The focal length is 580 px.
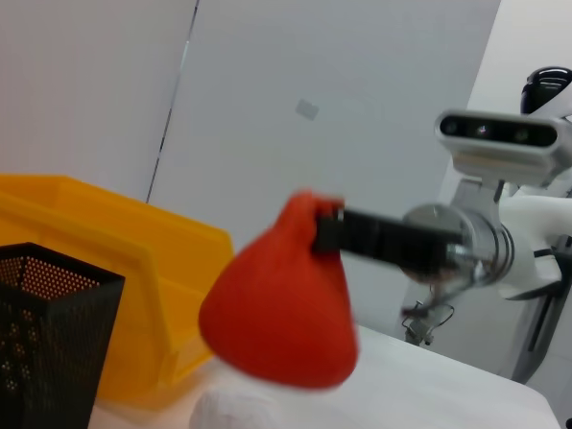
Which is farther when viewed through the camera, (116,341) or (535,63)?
(535,63)

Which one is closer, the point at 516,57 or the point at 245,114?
the point at 245,114

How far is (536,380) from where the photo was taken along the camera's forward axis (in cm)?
200.3

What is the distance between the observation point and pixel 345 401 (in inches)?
21.24

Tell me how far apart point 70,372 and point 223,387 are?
0.646ft

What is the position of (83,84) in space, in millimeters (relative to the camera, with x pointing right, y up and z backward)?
(-227, 146, -657)

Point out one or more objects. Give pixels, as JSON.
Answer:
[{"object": "orange", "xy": [281, 304]}]

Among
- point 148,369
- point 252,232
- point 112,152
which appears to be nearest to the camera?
point 148,369

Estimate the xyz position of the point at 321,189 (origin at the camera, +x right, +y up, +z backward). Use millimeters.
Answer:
(50, 35, -817)

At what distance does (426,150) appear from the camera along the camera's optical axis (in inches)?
31.02

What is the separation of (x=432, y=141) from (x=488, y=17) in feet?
0.558

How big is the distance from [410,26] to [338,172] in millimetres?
212

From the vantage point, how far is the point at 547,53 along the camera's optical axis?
222.9cm

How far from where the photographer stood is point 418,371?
0.679m

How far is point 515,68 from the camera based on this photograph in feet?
7.394

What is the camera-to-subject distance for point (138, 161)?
2.678ft

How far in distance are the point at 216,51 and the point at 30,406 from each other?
628 mm

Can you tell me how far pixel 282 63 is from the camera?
0.811 meters
